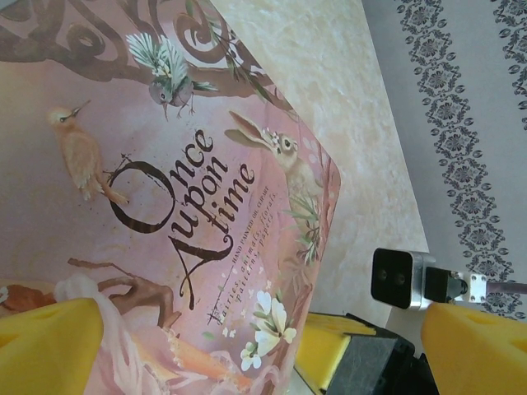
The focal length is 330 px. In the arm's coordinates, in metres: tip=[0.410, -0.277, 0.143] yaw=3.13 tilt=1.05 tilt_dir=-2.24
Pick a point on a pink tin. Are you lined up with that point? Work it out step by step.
Pink tin: at (165, 123)
Spot straight below the gripper: (176, 313)
Offset right in the image ≈ -0.013 m
Offset up in the image ≈ 0.077 m
Image right, in the arm's axes = (cos(yaw), sin(yaw)) = (cos(3.13), sin(3.13)) = (-1.000, 0.012)
Image up, in the arm's axes = (-sin(yaw), cos(yaw)) = (-0.012, -1.000)
Move = offset right · image right + offset up · image up = -0.013 · (-1.000, 0.012) + 0.077 · (-0.012, -1.000) = (0.012, -0.077) m
New position = tip + move = (0.410, -0.277) + (0.012, -0.077) = (0.422, -0.354) m
Length of the move = √(0.012² + (-0.077)²) = 0.078 m
Lined up (within 0.02 m)? 0.078 ≥ 0.02, so no
